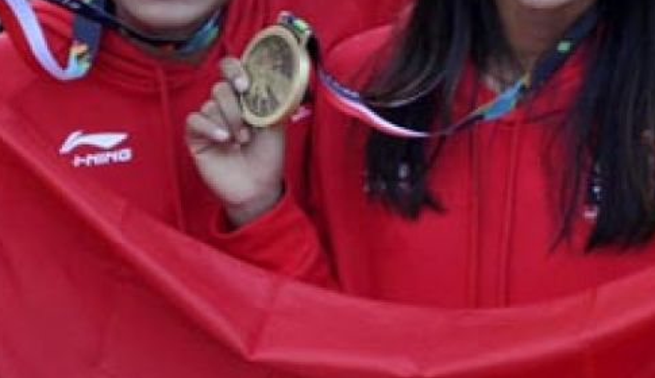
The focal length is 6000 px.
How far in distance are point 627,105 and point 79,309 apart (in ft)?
2.53

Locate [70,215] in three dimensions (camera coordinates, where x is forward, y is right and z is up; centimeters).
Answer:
(783, -33, -3)

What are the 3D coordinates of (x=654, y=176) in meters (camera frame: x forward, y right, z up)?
(7.57, 0.41, 0.02)

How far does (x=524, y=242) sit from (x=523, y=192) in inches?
2.5

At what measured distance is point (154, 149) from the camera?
8089mm

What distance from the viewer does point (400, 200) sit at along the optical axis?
307 inches

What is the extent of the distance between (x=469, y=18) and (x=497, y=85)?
0.12 meters

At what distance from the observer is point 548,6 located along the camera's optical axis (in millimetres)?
7746

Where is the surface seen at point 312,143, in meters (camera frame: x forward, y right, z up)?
(8.02, -0.02, 0.06)

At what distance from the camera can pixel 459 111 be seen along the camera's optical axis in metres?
7.85

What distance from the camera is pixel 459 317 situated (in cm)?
755

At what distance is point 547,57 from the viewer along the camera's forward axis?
309 inches

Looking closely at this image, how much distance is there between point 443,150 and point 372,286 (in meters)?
0.21

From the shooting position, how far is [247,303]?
25.0 ft

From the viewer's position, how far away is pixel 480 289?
777 centimetres

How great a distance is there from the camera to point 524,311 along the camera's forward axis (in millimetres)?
7538

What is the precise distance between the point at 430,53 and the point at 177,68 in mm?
371

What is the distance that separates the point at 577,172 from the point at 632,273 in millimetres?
163
